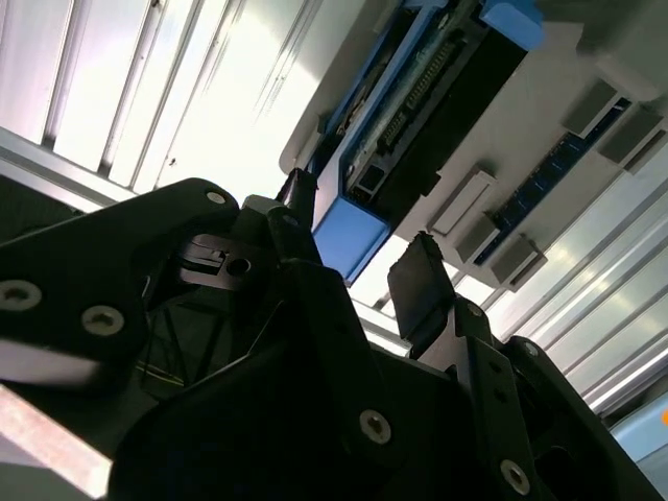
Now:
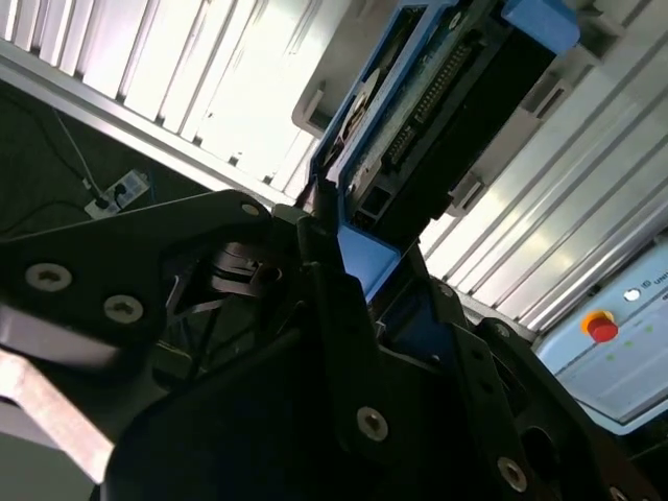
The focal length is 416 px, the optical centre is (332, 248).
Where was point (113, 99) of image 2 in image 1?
[37, 144]
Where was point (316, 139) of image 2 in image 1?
hidden
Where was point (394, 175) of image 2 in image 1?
moved
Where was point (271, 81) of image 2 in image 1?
[253, 116]
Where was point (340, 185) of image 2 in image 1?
moved
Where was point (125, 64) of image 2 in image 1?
[50, 98]
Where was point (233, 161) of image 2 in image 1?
hidden
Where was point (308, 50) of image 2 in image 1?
[302, 72]
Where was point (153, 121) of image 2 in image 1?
[96, 172]
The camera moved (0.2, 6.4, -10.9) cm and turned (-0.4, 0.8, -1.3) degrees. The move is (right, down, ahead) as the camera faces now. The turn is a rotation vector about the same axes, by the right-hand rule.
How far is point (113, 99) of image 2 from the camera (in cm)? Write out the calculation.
In image 1: (37, 144)
Lens distortion: small
Corrected for the turn = (37, 144) rotated by (0.4, -0.8, 1.3) degrees = (30, 133)
Shift in x = 30 − 113 = -83 px
Pixels from centre = 30 − 332 = -302 px
Depth = (focal length × move right − pixels from centre × move ahead) ÷ shift = (416 × 0.2 − (-302) × (-10.9)) ÷ (-83) = (83.2 − 3291.8) ÷ (-83) = -3208.6 ÷ (-83) = 38.7 cm
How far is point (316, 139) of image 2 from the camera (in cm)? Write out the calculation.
In image 1: hidden, so can't triangulate
Estimated depth ≈ 41.6 cm
